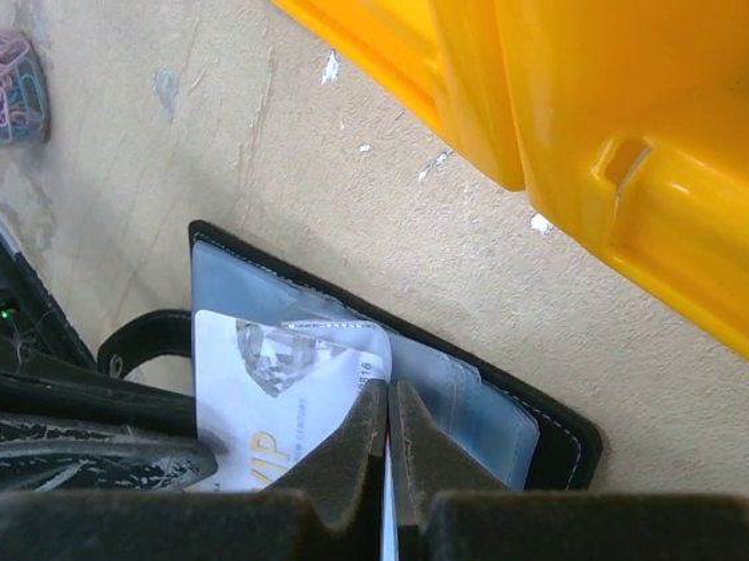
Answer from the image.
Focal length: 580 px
### Sideways, where's the white credit card at (278,377) compared to the fingertips in inches?
Something like 1.2 in to the left.

### What is the forward (approach-axis) distance from the jaw tips to the white credit card at (278,377) in inches?
About 0.4 in.

